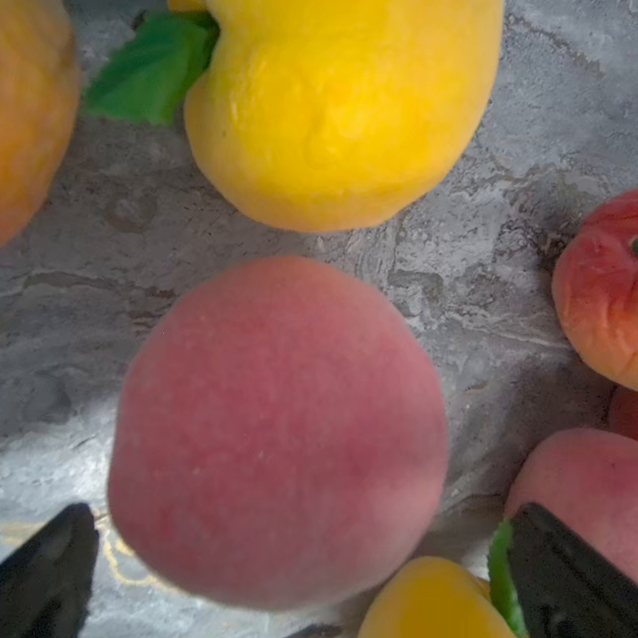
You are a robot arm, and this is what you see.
Pointing the TCP at the pink peach located at (277,428) means moving it in the image up.
The TCP must translate sideways to align with the pink peach located at (277,428), by 5 mm to the left.
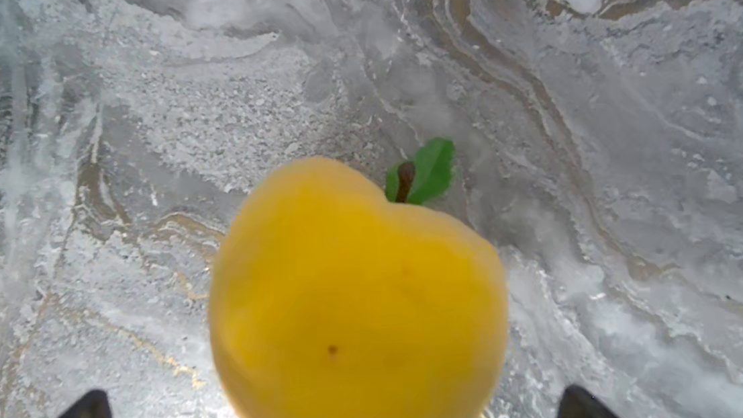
Pointing the TCP at the yellow peach means moving it in the image up.
The TCP must translate sideways to align with the yellow peach, by 3 mm to the right.
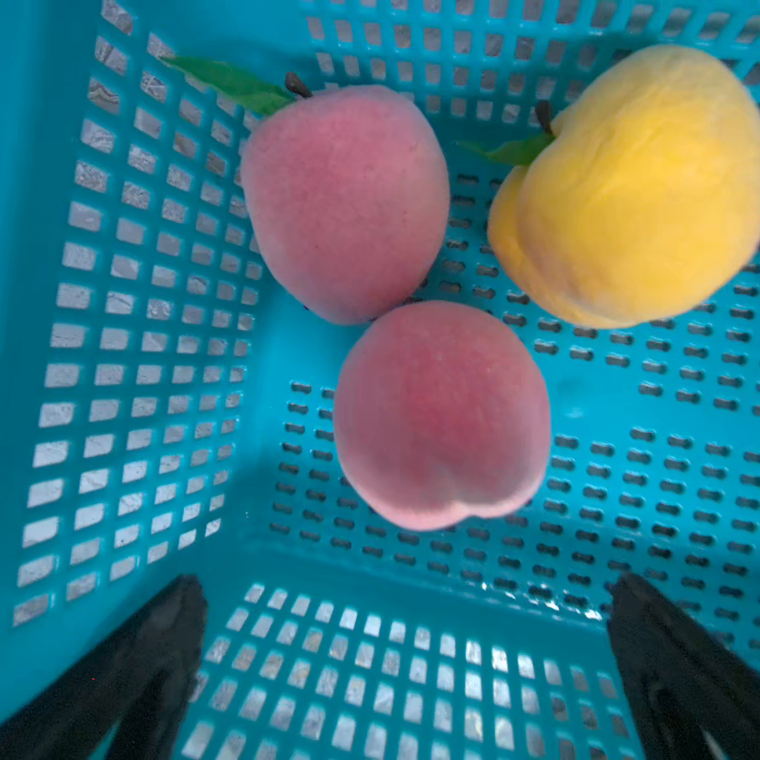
Pointing the TCP at the pink peach located at (440,415) means moving it in the image up.
The TCP must translate sideways to align with the pink peach located at (440,415), by 8 mm to the right.
